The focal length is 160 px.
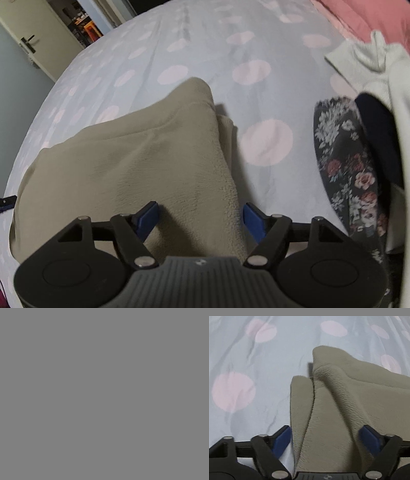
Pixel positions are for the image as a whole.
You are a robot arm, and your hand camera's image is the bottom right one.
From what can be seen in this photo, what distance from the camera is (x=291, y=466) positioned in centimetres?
17.4

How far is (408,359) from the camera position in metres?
0.415

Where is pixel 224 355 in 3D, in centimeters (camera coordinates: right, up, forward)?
(-15.4, 7.3, 25.0)

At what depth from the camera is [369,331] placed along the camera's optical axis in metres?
0.419

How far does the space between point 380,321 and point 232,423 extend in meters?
0.554

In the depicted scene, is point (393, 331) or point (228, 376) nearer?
point (228, 376)

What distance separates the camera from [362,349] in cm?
36.0

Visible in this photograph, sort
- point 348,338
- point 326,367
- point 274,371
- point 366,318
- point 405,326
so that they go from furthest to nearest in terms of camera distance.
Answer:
1. point 405,326
2. point 366,318
3. point 348,338
4. point 274,371
5. point 326,367

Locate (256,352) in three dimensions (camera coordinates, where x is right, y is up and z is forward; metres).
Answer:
(-0.099, 0.082, 0.271)

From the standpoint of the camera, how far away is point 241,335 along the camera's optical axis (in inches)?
11.06

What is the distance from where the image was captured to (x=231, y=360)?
248 millimetres

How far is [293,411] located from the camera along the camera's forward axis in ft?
0.710

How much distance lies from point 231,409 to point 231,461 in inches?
6.28

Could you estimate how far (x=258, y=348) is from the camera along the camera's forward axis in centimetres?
27.6

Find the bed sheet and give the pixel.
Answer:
(252, 332)

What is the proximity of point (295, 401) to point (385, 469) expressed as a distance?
0.174 meters

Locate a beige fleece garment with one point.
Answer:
(380, 401)

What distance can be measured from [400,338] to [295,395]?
465 mm

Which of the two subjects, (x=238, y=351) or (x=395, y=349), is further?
(x=395, y=349)
